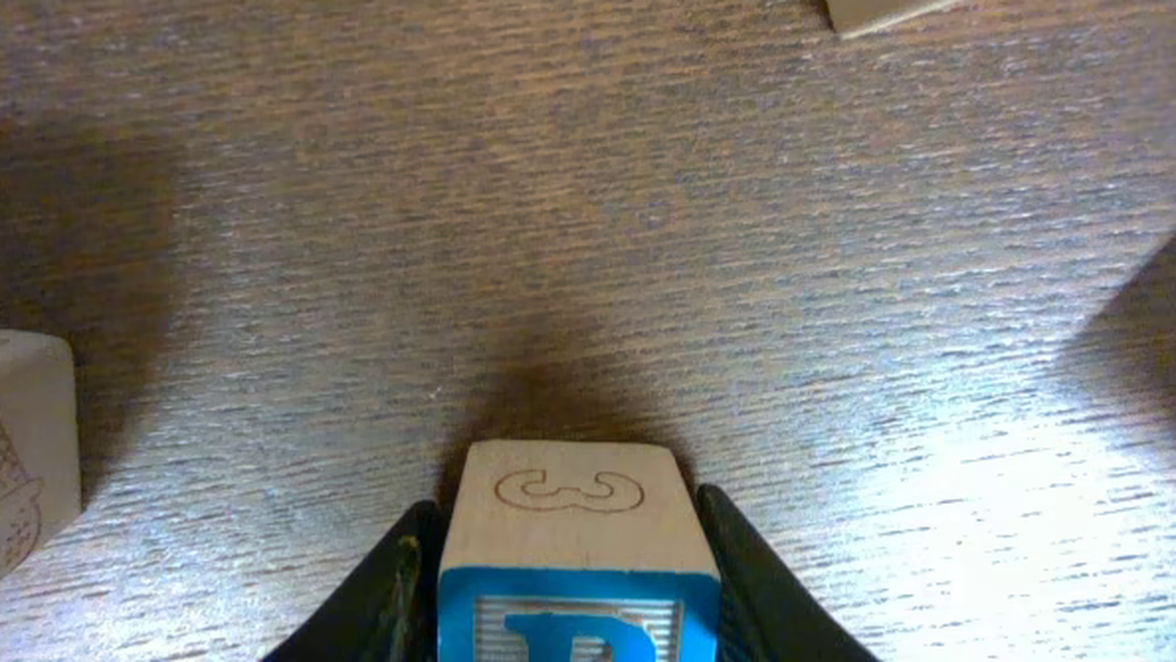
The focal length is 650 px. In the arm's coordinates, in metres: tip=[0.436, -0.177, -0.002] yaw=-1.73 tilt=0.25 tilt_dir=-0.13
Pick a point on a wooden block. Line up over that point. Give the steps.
Wooden block: pixel (577, 575)
Where the gripper would land: (543, 535)
Gap right in the image: about 0.004 m
Gap up in the image: about 0.010 m, after correcting for the viewing angle (in raw pixels, the point is below the landing spot)
Image right, in the arm's axes = (cos(yaw), sin(yaw)) = (cos(-1.73), sin(-1.73)) = (-0.159, -0.987)
Image up, in the arm's axes = (-sin(yaw), cos(yaw)) = (0.987, -0.159)
Move = gap right * image right + gap up * image up = 0.004 * (-0.159, -0.987) + 0.010 * (0.987, -0.159) = (0.009, -0.006) m
New position = tip + move = (0.436, -0.177) + (0.009, -0.006) = (0.445, -0.183) m
Distance to move = sqrt(0.009^2 + (-0.006)^2) = 0.011 m
Lined up already (within 0.02 m)? 0.011 < 0.02, so yes
